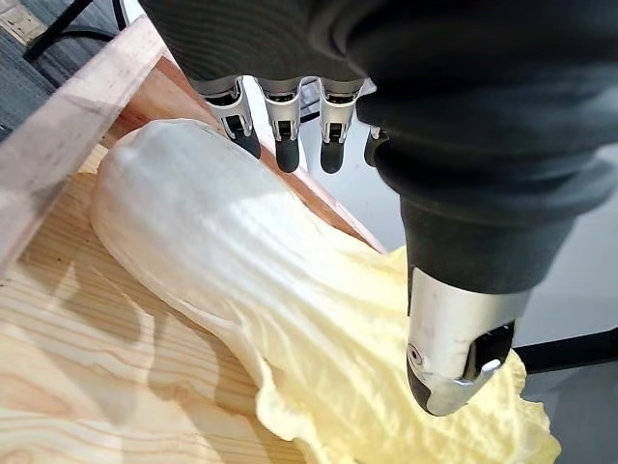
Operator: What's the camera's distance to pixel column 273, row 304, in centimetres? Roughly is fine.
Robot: That's 13 centimetres.
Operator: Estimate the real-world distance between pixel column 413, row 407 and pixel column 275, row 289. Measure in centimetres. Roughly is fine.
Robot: About 9 centimetres, straight-line.
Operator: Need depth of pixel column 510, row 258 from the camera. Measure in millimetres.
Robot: The depth is 61 millimetres.
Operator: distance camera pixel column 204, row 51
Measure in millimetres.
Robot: Pixel column 204, row 51 sits about 77 millimetres away.
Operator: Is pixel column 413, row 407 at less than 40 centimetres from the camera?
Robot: yep
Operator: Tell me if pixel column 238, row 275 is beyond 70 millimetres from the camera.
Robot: yep
